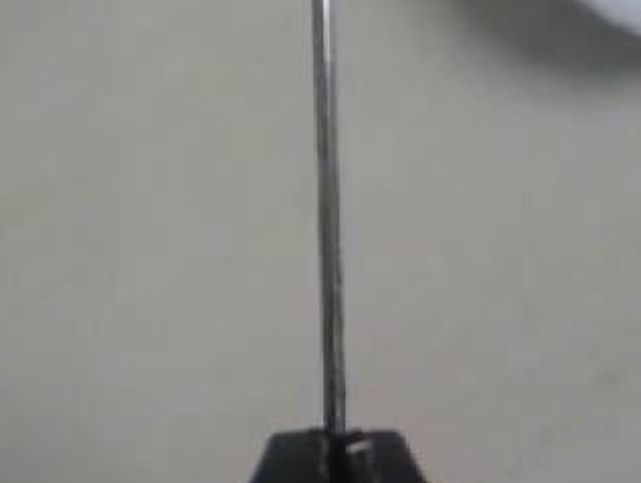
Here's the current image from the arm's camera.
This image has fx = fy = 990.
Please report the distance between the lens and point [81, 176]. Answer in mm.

It's about 172 mm away.

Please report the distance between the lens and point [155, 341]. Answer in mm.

It's about 184 mm away.

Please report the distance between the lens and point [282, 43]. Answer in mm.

It's about 159 mm away.

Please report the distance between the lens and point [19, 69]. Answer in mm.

It's about 165 mm away.

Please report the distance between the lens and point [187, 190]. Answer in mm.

It's about 171 mm away.

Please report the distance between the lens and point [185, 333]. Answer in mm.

It's about 183 mm away.

